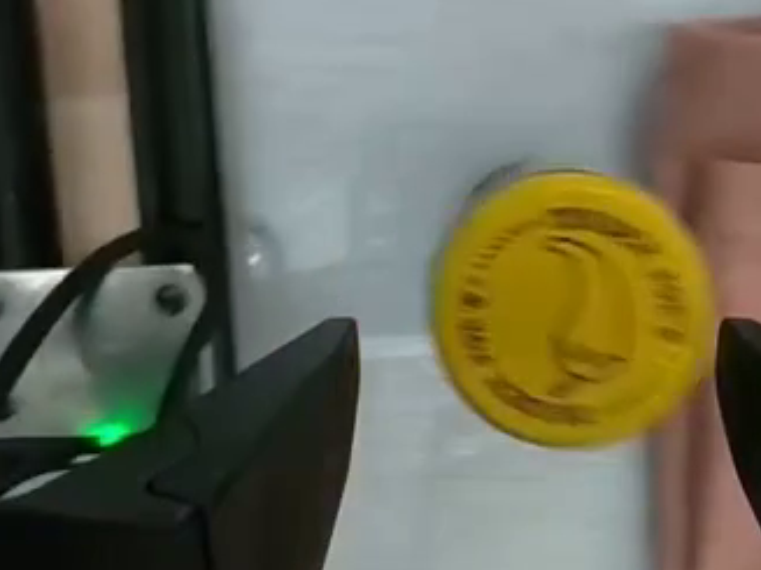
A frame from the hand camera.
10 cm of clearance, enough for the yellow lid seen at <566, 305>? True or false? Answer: true
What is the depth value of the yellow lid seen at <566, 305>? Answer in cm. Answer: 12.8
